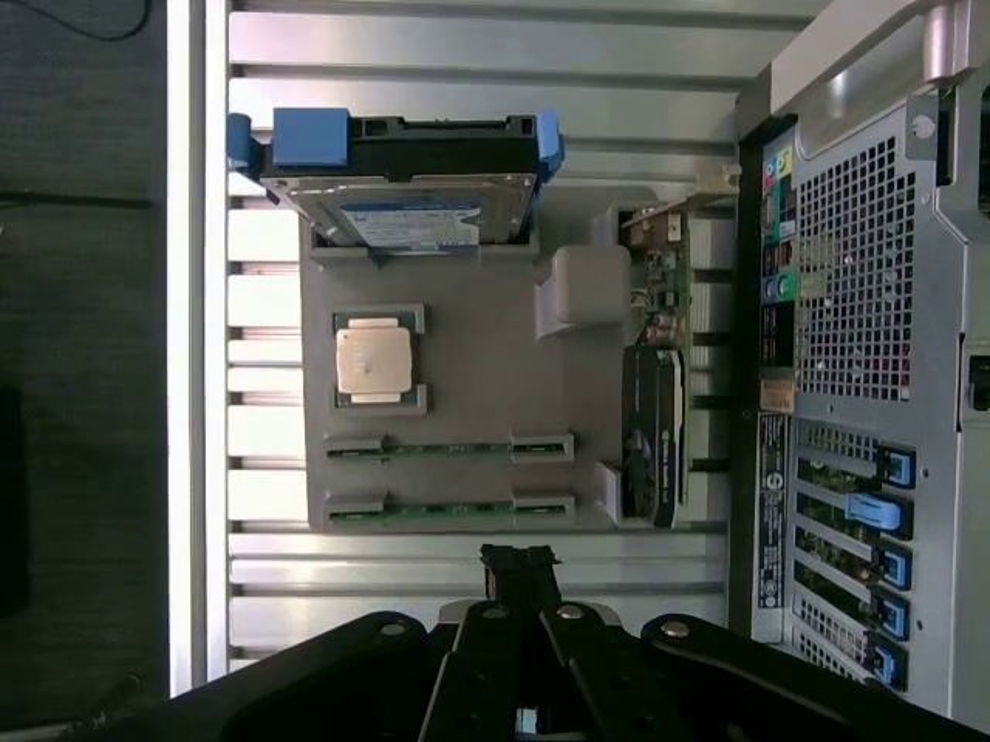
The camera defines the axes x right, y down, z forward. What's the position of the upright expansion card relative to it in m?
[0.082, 0.031, 0.302]
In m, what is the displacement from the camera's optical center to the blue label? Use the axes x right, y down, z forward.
[-0.038, -0.072, 0.287]
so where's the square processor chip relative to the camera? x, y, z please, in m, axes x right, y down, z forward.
[-0.066, -0.011, 0.354]
